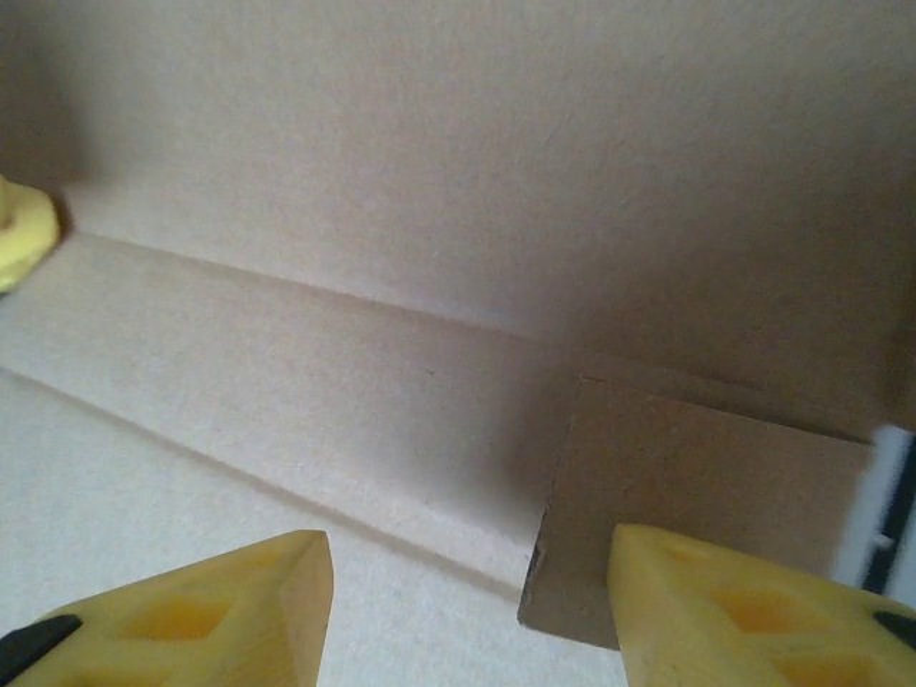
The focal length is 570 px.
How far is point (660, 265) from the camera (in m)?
0.101
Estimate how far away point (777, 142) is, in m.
0.092
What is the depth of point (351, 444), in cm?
13.1
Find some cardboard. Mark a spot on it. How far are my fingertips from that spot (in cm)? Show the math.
Where the fingertips would meet: at (470, 558), depth ~ 9.3 cm
Cardboard: at (749, 485), depth ~ 9.5 cm
Forward = object depth - fingertip depth = 9.5 - 9.3 = 0.2 cm
Right of the fingertips ~ 4.7 cm
Down from the fingertips ~ -1.1 cm
Straight-line distance = sqrt(forward**2 + right**2 + down**2) = sqrt(0.2**2 + 4.7**2 + (-1.1)**2) = 4.8 cm
